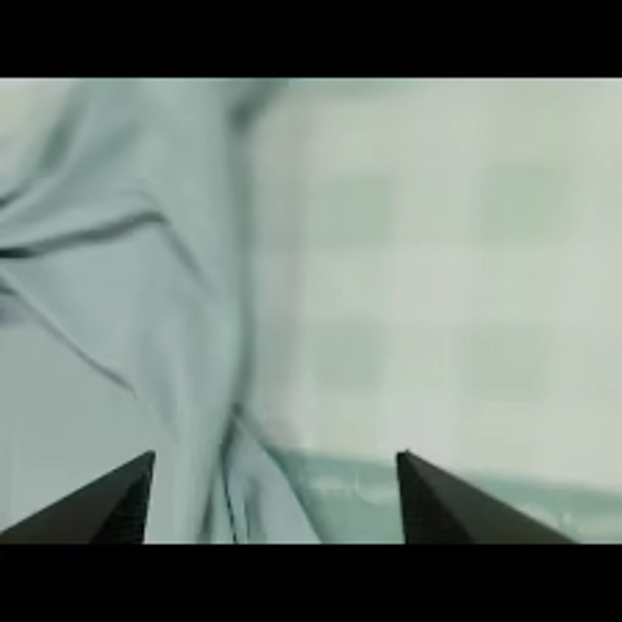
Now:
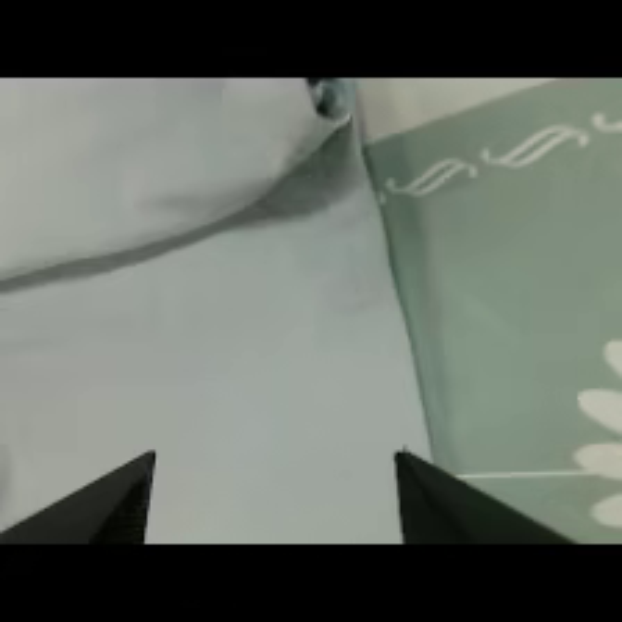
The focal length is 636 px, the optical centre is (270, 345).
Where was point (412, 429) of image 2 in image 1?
out of view
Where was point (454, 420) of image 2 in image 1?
out of view
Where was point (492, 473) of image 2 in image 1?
out of view
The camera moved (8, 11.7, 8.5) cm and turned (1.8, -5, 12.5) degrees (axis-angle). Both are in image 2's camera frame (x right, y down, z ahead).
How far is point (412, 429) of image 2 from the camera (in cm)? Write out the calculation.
Same point in image 1: out of view, so can't triangulate
Depth by eye ≈ 27.3 cm
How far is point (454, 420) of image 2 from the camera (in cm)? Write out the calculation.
Same point in image 1: out of view, so can't triangulate
Depth by eye ≈ 26.2 cm
